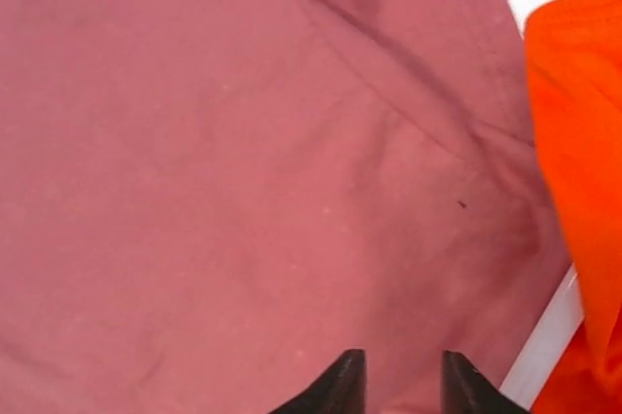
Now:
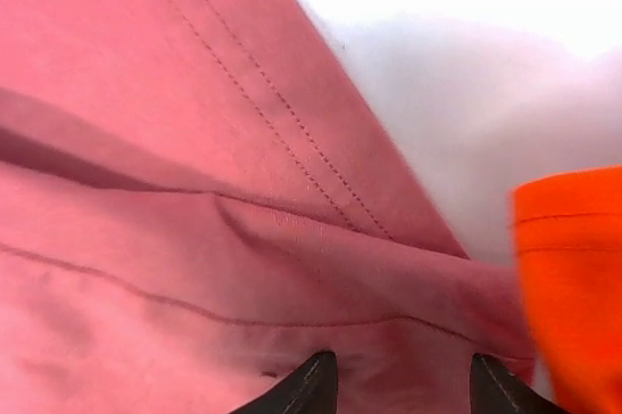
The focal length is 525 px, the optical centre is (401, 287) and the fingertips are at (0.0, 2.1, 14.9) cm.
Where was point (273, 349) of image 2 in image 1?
[464, 182]
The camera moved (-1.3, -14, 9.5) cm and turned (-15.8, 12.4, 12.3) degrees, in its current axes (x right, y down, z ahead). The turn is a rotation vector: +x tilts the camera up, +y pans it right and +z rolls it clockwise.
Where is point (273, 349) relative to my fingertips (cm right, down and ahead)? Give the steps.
Match in image 1: (464, 182)
Lens distortion: small
With the camera's turn undone = (464, 182) rotated by (15.8, -12.4, -12.3) degrees = (307, 19)
Disparity in y = 19 - 349 = -330 px
Pixels from centre = 19 - 287 = -268 px
Depth = (focal length · move down - pixels from centre · move ahead) / disparity = (525 · (-14) - (-268) · 9.5) / (-330) = (-7350 - (-2546)) / (-330) = -4804 / (-330) = 14.6 cm
Right of the camera = (x - centre x) · depth / focal length = (273 - 401) · 14.6 / 525 = -3.6 cm
Down from the camera = (y - centre y) · depth / focal length = (349 - 287) · 14.6 / 525 = 1.7 cm
From the fingertips = (right, down, depth) - fingertips = (-3.6, 1.7, 14.6) - (0.0, 2.1, 14.9) = (-3.6, -0.4, -0.3) cm
Between the fingers? maybe
